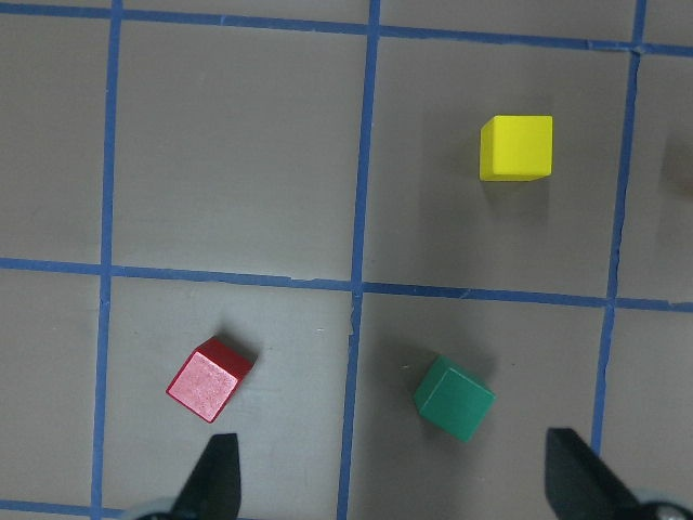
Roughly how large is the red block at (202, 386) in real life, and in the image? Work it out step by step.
Physical size ~ 6.3 cm
Opposite edges: (188, 407), (229, 349)
Size in the image = sqrt((229 - 188)**2 + (407 - 349)**2) = 71 px
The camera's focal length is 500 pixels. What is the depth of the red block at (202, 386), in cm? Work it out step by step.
Depth = focal length * physical size / size in the image = 500 * 6.3 / 71 = 44.4 cm
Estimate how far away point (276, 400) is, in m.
0.483
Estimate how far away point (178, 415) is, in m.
0.484
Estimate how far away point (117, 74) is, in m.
0.466
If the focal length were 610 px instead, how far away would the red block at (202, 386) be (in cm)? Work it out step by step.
Depth = focal length * physical size / size in the image = 610 * 6.3 / 71 = 54.1 cm
